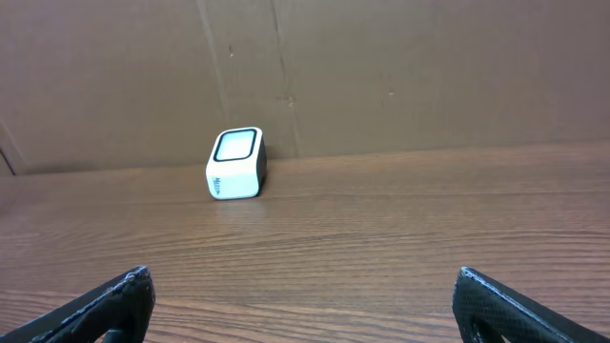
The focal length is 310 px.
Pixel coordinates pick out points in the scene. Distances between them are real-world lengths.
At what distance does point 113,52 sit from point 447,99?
0.69 metres

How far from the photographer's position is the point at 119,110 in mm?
720

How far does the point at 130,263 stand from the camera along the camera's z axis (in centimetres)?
41.8

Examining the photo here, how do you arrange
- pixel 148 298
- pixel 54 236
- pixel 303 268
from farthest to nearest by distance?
pixel 54 236, pixel 303 268, pixel 148 298

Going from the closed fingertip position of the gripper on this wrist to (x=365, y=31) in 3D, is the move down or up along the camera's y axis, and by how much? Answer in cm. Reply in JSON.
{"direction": "up", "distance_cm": 27.7}

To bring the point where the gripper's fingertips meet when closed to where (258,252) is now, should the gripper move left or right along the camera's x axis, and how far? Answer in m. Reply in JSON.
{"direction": "left", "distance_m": 0.056}

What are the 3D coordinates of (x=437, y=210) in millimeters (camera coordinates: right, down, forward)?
(186, 55, 423)

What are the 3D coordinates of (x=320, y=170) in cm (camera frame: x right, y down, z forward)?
(3.6, 0.0, 59.5)

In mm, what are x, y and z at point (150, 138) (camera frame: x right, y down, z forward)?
(-364, -75, 737)

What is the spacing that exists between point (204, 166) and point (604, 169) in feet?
2.34

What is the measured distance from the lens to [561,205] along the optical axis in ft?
1.29

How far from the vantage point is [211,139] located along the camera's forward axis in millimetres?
701

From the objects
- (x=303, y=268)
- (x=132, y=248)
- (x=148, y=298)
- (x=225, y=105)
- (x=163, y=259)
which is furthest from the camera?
(x=225, y=105)

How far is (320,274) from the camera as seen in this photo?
349mm

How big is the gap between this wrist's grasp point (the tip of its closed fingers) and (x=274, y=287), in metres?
0.27

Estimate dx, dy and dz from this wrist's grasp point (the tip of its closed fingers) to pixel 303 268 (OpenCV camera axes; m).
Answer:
(0.002, 0.080, 0.268)

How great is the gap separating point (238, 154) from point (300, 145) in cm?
16.5

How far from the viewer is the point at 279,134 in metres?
0.66

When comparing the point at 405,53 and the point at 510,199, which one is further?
the point at 405,53

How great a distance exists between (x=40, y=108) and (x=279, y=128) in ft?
2.05

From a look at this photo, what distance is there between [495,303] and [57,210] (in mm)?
757

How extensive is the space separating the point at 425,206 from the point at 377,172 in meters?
0.13

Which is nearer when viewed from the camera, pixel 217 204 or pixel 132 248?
pixel 132 248

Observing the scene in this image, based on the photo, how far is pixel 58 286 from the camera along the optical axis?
39.7cm

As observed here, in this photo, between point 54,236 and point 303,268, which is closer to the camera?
point 303,268

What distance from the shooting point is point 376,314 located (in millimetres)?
291

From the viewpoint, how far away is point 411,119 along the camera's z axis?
58.8cm
